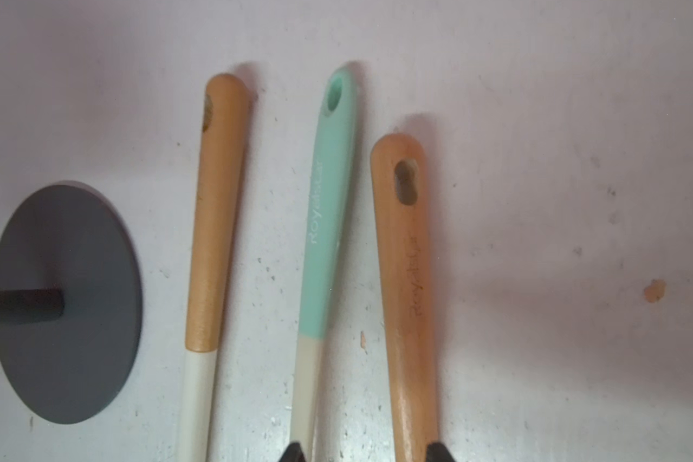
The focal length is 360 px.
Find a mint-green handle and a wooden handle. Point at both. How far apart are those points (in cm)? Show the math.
Mint-green handle: pixel (336, 127), depth ~ 15.6 cm
Wooden handle: pixel (397, 156), depth ~ 14.4 cm
Difference in the image plane ~ 2.9 cm
Depth difference = 15.6 - 14.4 = 1.2 cm
Total distance = sqrt(difference in the image plane**2 + depth difference**2) = sqrt(2.9**2 + 1.2**2) = 3.1 cm
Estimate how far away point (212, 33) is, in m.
0.199
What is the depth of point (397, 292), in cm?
14.4
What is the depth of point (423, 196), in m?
0.148
